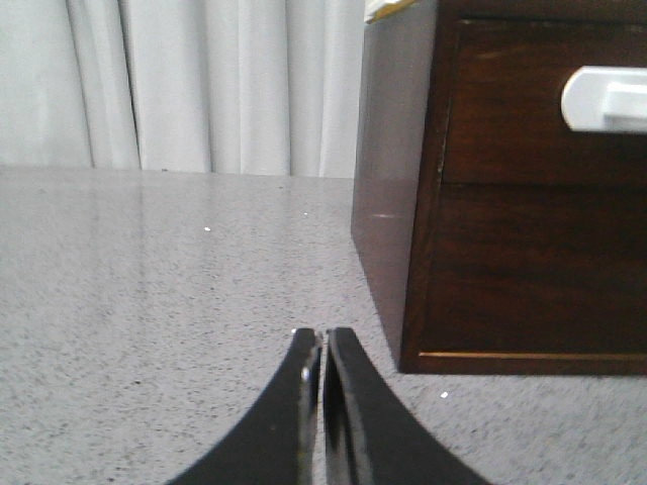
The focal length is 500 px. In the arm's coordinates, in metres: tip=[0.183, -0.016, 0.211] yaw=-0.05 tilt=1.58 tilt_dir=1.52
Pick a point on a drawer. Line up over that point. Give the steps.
Drawer: pixel (509, 136)
Where the gripper would land: below the picture
Gap right in the picture ≈ 0.097 m
Gap up in the picture ≈ 0.159 m
Picture right, in the arm's axes = (cos(yaw), sin(yaw)) = (cos(-0.05), sin(-0.05)) = (0.999, -0.050)
Picture up, in the arm's axes = (-sin(yaw), cos(yaw)) = (0.050, 0.999)
Move = gap right * picture right + gap up * picture up = 0.097 * (0.999, -0.050) + 0.159 * (0.050, 0.999) = (0.105, 0.154) m
Target = tip + move = (0.183, -0.016) + (0.105, 0.154) = (0.288, 0.138) m
Length of the move = sqrt(0.105^2 + 0.154^2) = 0.186 m
Lined up to begin with (within 0.02 m)? 0.186 >= 0.02, so no
